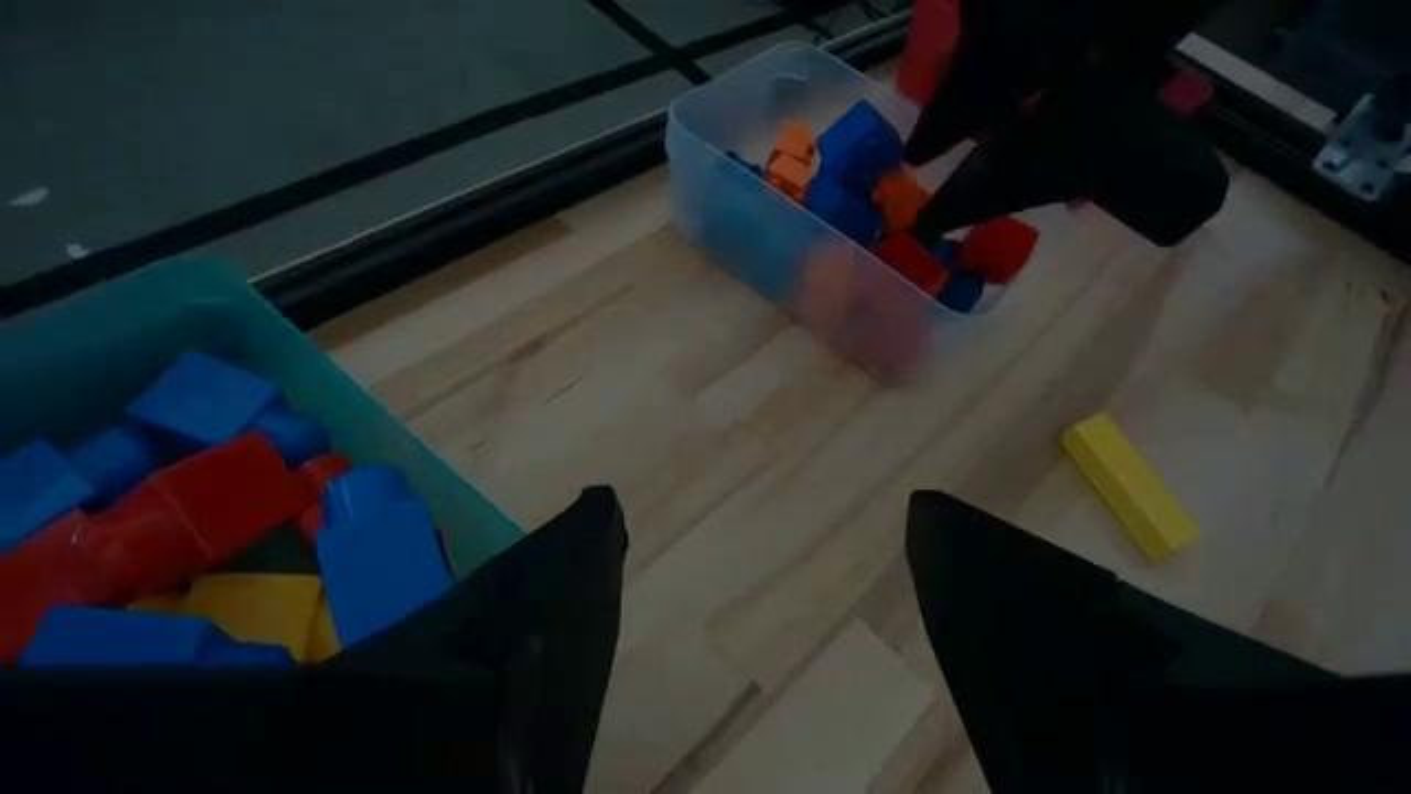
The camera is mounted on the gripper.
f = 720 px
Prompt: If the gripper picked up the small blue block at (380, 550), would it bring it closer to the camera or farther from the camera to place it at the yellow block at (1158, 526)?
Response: farther

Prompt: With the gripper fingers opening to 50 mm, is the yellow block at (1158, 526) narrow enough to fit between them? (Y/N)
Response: Y

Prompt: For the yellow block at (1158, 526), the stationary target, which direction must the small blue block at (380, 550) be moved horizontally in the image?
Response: right

